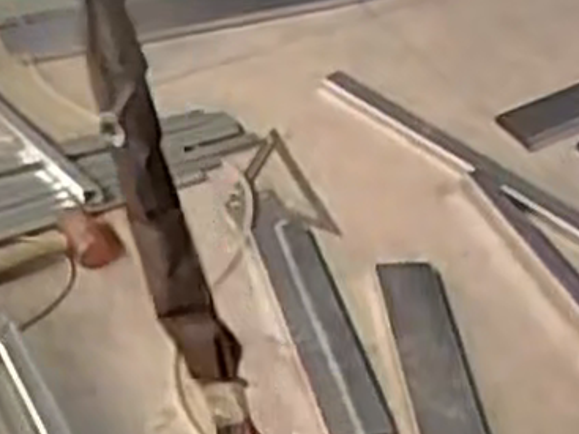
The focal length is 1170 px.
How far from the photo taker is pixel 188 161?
80.63 inches

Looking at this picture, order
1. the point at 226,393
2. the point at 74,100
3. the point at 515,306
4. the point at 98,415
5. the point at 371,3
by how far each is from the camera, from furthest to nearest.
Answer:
the point at 371,3 > the point at 74,100 > the point at 515,306 > the point at 98,415 > the point at 226,393

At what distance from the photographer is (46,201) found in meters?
1.96

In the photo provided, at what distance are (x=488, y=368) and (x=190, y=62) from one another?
0.84 meters

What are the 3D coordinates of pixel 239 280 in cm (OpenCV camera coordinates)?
(-8.0, 9.9, 184.3)

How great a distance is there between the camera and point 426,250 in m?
1.95

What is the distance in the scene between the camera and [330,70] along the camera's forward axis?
226.0 cm

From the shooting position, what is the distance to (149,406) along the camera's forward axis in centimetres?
168.5

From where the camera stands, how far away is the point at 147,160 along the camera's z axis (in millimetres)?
904

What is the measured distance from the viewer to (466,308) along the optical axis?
187.5 cm

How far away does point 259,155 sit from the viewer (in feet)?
6.80

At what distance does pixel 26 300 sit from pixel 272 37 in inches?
31.41

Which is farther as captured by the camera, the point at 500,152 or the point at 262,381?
the point at 500,152

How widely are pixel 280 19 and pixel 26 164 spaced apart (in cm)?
64.3

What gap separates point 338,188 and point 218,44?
43.7cm

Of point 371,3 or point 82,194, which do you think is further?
point 371,3

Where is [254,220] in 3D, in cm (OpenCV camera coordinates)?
(-5.8, 0.5, 196.4)

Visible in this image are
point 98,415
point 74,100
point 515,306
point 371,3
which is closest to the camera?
point 98,415

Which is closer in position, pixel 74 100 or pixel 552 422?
pixel 552 422

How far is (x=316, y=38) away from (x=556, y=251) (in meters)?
0.67

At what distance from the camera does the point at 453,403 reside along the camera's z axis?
1737 mm

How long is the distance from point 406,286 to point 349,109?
1.386 ft

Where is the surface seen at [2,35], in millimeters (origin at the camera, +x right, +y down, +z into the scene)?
(-564, -358, 2259)
